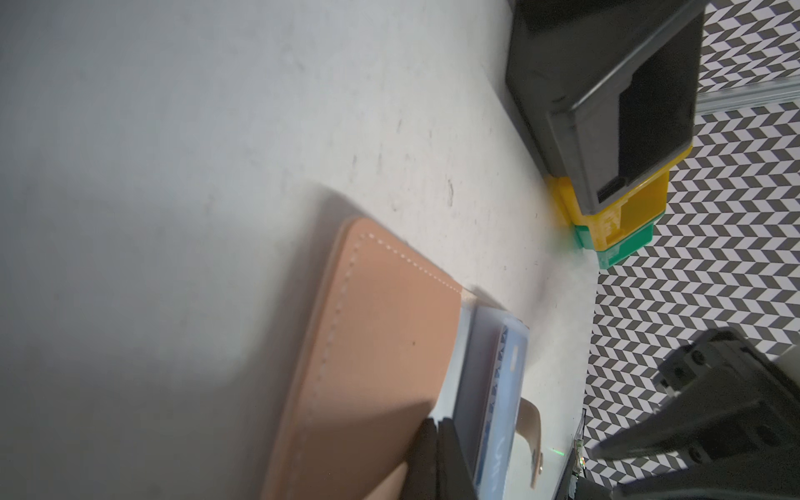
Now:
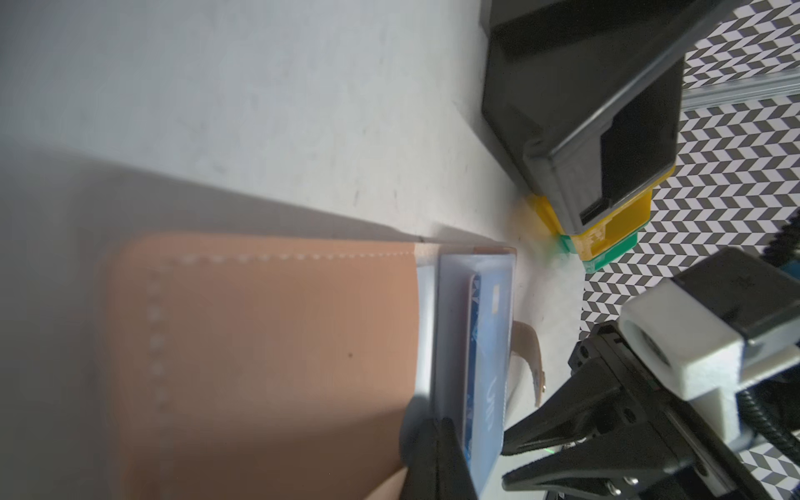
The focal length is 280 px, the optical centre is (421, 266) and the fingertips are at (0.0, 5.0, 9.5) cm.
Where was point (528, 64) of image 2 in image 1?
[551, 33]
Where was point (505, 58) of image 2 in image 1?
[528, 30]
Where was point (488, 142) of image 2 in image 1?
[510, 111]
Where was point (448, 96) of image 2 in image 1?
[477, 58]
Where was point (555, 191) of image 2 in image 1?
[574, 156]
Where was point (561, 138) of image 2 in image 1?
[582, 94]
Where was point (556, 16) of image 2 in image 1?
out of view
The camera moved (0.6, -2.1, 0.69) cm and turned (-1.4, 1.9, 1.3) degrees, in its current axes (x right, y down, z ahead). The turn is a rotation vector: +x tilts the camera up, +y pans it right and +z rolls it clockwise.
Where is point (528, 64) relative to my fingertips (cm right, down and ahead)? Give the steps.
Match in image 1: (551, 33)
Lens distortion: small
With the camera's turn undone = (551, 33) rotated by (1.4, -1.9, -1.3) degrees = (537, 22)
Shift in y = 22 - 64 = -42 px
Pixels from centre = 22 - 266 = -244 px
Depth = (focal length * move down - pixels from centre * move ahead) / shift = (280 * (-2.1) - (-244) * 0.69) / (-42) = (-588 - (-168.36)) / (-42) = -419.64 / (-42) = 10.0 cm
Right of the camera: about 3.8 cm
Down from the camera: about -6.8 cm
Offset = (right, down, depth) - fingertips = (3.8, -6.8, 10.0) - (0.0, 5.0, 9.5) = (3.8, -11.8, 0.5) cm
Between the fingers? no
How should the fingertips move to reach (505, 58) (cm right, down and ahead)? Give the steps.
Match in image 1: (528, 30)
Lens distortion: small
With the camera's turn undone = (528, 30) rotated by (1.4, -1.9, -1.3) degrees = (514, 19)
Shift in y = 19 - 58 = -39 px
Pixels from centre = 19 - 266 = -247 px
Depth = (focal length * move down - pixels from centre * move ahead) / shift = (280 * (-2.1) - (-247) * 0.69) / (-39) = (-588 - (-170.43)) / (-39) = -417.57 / (-39) = 10.7 cm
Right of the camera: about 3.2 cm
Down from the camera: about -7.5 cm
Offset = (right, down, depth) - fingertips = (3.2, -7.5, 10.7) - (0.0, 5.0, 9.5) = (3.2, -12.5, 1.2) cm
Between the fingers? no
